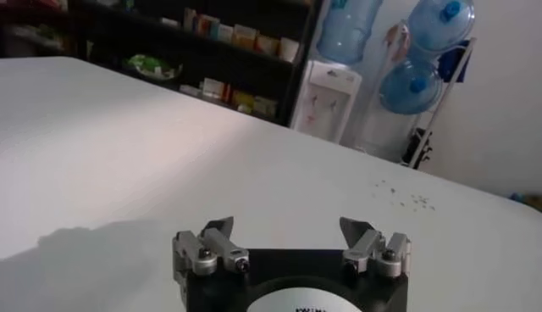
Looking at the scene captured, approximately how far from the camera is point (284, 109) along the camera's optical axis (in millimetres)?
1704

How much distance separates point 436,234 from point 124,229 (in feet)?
1.360

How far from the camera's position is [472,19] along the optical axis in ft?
3.993

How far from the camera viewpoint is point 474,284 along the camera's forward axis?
32.8 cm

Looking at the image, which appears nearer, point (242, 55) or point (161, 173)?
point (161, 173)

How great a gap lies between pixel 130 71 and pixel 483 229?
2052 millimetres

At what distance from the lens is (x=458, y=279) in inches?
12.96

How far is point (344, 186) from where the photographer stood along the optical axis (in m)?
0.472

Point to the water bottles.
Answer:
(434, 27)

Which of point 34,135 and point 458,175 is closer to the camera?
point 34,135

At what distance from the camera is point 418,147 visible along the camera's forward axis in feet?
5.093

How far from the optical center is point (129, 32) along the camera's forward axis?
6.575ft

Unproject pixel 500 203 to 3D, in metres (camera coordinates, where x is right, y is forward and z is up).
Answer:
(0.471, 0.573, -0.097)

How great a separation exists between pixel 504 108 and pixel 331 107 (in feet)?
3.575

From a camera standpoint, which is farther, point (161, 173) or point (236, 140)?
point (236, 140)

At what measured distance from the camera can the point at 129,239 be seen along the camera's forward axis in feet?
0.863

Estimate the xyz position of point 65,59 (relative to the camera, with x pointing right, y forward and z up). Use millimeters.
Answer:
(-541, 713, 252)

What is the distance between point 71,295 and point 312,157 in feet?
1.380
